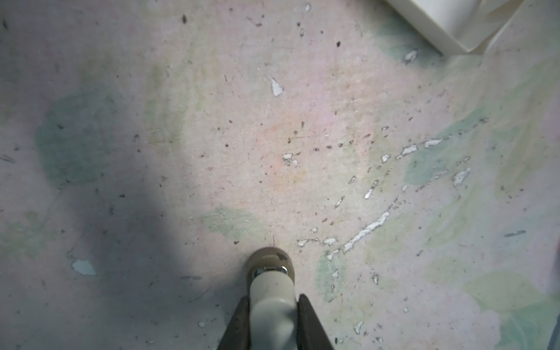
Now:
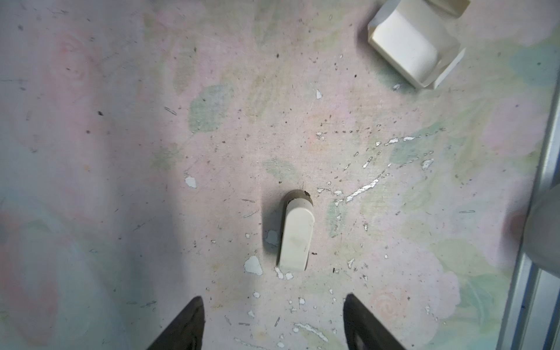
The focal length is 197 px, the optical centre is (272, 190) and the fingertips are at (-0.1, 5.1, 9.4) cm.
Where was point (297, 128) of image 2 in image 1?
[248, 153]
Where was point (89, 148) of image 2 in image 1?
out of view
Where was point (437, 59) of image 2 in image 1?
out of view
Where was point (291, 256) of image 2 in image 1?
out of view
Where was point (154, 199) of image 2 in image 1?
[28, 304]
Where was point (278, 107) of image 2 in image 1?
[208, 120]
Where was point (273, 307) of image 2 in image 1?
out of view
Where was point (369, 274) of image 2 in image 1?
[385, 334]
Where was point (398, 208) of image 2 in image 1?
[420, 246]
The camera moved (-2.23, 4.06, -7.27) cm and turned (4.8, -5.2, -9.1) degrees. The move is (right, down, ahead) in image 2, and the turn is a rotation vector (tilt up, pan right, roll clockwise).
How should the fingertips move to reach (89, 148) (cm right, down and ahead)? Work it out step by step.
Same point in image 1: out of view, so can't triangulate
Estimated depth ≈ 18.8 cm
Right of the camera = (x - centre x) · depth / focal length = (89 - 272) · 18.8 / 197 = -17.5 cm
Down from the camera = (y - centre y) · depth / focal length = (148 - 190) · 18.8 / 197 = -4.0 cm
Offset = (right, down, depth) - fingertips = (-17.5, -4.0, 18.8) - (-0.1, 5.1, 9.4) = (-17.4, -9.1, 9.4) cm
Between the fingers? no
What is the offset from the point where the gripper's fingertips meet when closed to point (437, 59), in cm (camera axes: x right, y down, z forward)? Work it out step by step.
Same point in image 1: out of view, so can't triangulate
Estimated depth ≈ 15.4 cm
Right of the camera ≈ 12.9 cm
Down from the camera ≈ -9.6 cm
Offset = (right, down, depth) - fingertips = (12.9, -9.6, 15.4) - (-0.1, 5.1, 9.4) = (13.0, -14.7, 6.0) cm
Between the fingers? no
